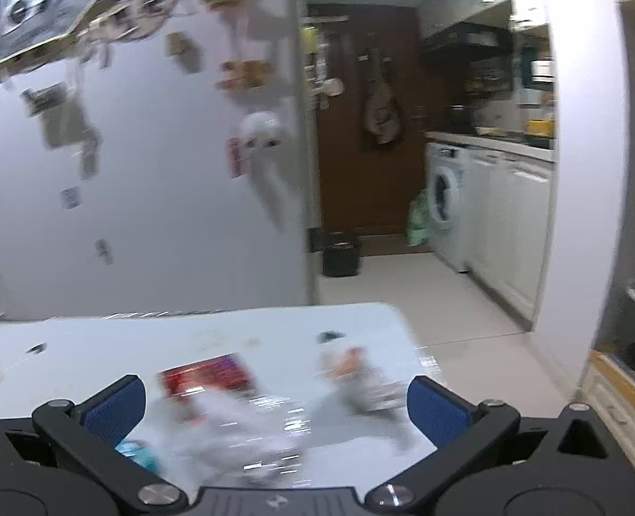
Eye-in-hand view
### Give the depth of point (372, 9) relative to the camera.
8.8 feet

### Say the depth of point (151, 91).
2.9 feet

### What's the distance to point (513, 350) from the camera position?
5.5 feet

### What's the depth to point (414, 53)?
9.2 feet

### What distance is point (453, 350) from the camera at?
5.6 feet

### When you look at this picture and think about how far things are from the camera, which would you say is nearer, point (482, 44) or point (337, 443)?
point (337, 443)

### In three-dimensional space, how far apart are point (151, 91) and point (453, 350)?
5.2 feet

